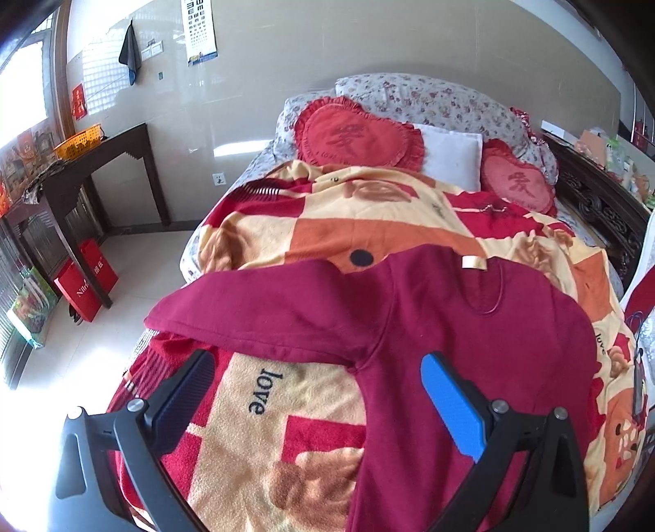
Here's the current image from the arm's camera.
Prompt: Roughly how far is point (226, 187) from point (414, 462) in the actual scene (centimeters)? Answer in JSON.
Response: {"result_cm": 155.6}

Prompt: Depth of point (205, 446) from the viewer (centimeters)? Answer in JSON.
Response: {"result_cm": 19.0}

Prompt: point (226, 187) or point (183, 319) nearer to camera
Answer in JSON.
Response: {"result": "point (183, 319)"}

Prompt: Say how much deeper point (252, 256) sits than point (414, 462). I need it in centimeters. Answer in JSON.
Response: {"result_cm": 21.9}

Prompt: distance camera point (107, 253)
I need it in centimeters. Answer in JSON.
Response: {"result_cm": 140.3}

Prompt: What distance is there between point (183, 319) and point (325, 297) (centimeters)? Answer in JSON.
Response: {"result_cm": 19.4}

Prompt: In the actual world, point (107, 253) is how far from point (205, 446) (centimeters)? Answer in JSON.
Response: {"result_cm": 193.8}

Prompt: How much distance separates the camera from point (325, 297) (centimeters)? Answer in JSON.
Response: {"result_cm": 29.2}

